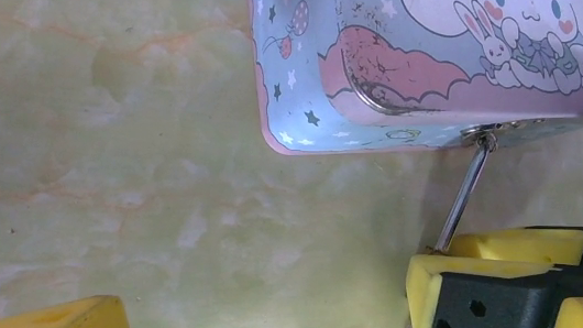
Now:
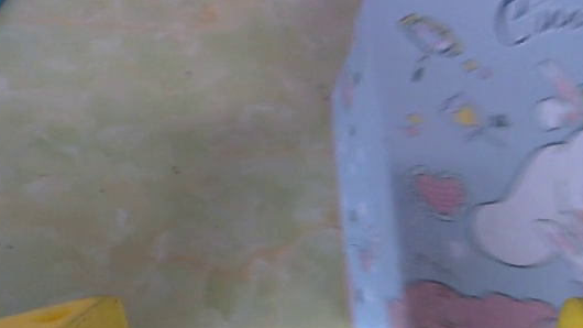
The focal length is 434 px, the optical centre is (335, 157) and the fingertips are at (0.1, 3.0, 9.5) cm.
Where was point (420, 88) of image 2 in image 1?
out of view
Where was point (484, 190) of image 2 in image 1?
out of view
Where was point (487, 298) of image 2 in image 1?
[412, 54]
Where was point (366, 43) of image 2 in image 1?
out of view
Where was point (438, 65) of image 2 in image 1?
out of view
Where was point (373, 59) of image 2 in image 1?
out of view
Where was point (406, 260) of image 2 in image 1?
[346, 5]
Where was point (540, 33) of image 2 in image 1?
out of view
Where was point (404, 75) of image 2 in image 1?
out of view
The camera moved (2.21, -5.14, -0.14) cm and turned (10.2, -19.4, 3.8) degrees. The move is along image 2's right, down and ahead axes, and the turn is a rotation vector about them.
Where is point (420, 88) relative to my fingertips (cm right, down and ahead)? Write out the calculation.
Same point in image 1: out of view, so can't triangulate
Depth ≈ 13.9 cm
Right of the camera = (x − centre x) × depth ÷ focal length = (420 − 335) × 13.9 ÷ 434 = 2.7 cm
Down from the camera = (y − centre y) × depth ÷ focal length = (88 − 157) × 13.9 ÷ 434 = -2.2 cm
Offset = (right, down, depth) − fingertips = (2.7, -2.2, 13.9) − (0.1, 3.0, 9.5) = (2.6, -5.2, 4.4) cm
Would closing now pinch that exact spot? no
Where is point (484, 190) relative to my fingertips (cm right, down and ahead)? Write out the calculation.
Same point in image 1: out of view, so can't triangulate
Depth ≈ 13.3 cm
Right of the camera = (x − centre x) × depth ÷ focal length = (484 − 335) × 13.3 ÷ 434 = 4.6 cm
Down from the camera = (y − centre y) × depth ÷ focal length = (190 − 157) × 13.3 ÷ 434 = 1.0 cm
Offset = (right, down, depth) − fingertips = (4.6, 1.0, 13.3) − (0.1, 3.0, 9.5) = (4.5, -2.0, 3.8) cm
Would closing now pinch that exact spot? no
